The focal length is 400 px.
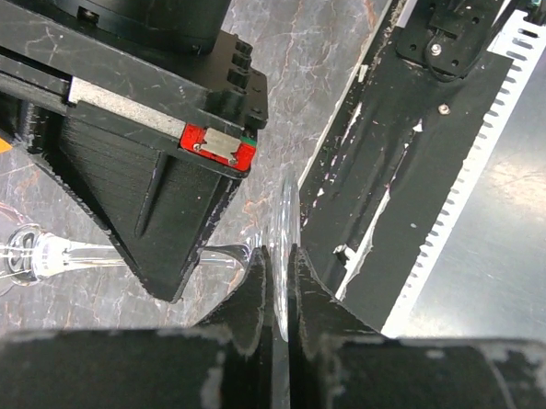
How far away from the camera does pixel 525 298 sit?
0.343 meters

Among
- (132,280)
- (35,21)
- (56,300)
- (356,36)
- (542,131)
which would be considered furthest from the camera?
(56,300)

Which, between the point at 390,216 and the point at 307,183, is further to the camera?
the point at 307,183

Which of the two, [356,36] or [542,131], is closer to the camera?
[542,131]

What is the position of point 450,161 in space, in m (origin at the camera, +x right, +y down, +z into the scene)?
(0.163, -0.040, 0.358)

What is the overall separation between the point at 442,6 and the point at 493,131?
0.400ft

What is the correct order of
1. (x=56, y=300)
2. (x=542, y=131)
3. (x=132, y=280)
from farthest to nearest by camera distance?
(x=56, y=300)
(x=132, y=280)
(x=542, y=131)

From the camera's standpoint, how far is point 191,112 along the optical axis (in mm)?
101

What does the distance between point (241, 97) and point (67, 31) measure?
0.042m

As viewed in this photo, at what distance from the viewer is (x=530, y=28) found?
340 mm

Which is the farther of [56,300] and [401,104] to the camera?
[56,300]

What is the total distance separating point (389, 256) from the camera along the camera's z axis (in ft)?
1.229

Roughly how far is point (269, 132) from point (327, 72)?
0.083 metres

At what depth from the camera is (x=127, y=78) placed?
3.79 inches

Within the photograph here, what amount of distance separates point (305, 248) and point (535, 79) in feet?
0.848

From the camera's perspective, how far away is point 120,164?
133 mm

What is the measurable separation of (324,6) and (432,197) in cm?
21.4

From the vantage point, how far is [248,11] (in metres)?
0.414

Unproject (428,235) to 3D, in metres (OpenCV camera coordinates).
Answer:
(0.145, 0.029, 0.365)

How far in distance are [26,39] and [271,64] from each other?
1.105 ft

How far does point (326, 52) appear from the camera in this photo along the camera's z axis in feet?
1.287

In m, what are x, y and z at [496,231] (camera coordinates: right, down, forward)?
(0.202, 0.024, 0.350)

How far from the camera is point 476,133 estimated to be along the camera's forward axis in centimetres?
35.2
